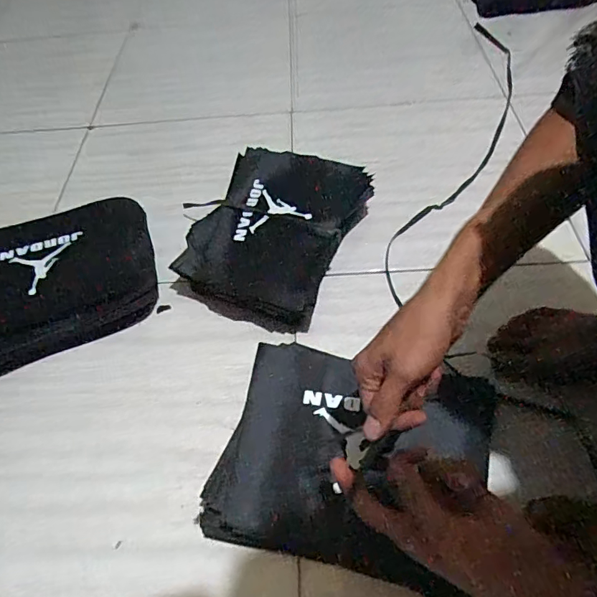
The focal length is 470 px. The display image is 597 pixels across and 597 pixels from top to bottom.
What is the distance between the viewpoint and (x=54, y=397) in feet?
1.88

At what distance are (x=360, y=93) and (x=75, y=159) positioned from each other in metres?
0.66

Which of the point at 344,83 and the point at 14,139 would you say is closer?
the point at 14,139

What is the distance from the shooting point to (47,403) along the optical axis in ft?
1.87

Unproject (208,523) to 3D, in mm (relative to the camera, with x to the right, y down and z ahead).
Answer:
(-89, 220, 470)

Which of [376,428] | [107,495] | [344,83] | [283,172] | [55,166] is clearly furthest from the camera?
[344,83]

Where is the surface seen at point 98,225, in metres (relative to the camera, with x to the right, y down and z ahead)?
(-0.295, -0.109, 0.687)

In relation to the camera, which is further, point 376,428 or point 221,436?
point 221,436

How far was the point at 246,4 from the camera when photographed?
2.560 feet

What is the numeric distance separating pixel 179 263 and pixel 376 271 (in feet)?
0.88

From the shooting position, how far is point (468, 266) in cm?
39.1

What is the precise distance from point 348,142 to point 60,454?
26.06 inches

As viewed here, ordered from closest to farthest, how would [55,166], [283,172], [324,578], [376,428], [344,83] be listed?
[376,428]
[324,578]
[283,172]
[55,166]
[344,83]

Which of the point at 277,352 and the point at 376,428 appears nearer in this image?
the point at 376,428

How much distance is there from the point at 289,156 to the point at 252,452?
0.43m

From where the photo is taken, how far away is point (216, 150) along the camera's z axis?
0.83 metres

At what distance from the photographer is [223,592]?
0.45 metres

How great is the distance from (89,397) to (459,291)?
1.466ft

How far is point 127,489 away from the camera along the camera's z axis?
20.11 inches

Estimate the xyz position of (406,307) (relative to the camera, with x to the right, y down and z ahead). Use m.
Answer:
(0.091, 0.007, 0.406)

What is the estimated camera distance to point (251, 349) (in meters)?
0.59

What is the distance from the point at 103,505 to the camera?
1.650ft

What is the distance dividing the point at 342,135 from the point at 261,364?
19.48 inches
